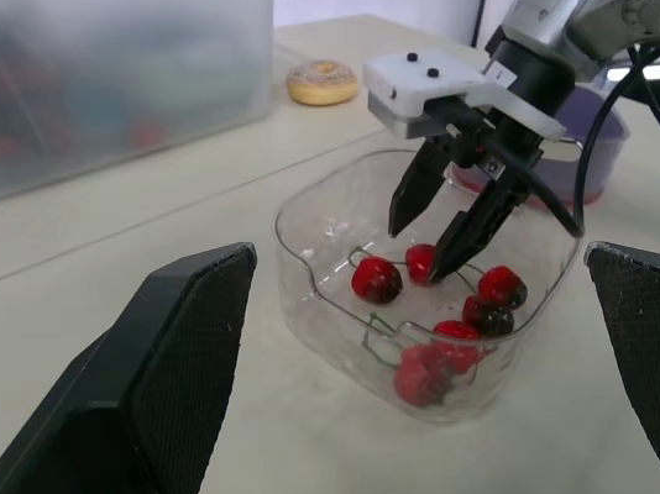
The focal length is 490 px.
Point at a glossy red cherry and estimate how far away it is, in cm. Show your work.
Location: (502, 287)
Edges: (480, 280), (527, 291)
Apparent size = √((527 − 480)² + (291 − 280)²) = 48 px
Physical size ≈ 3.1 cm
Depth = focal length × physical size ÷ apparent size = 490 × 3.1 ÷ 48 = 31.6 cm
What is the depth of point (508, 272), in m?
0.323
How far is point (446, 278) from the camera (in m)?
0.344
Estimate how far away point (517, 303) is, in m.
0.317
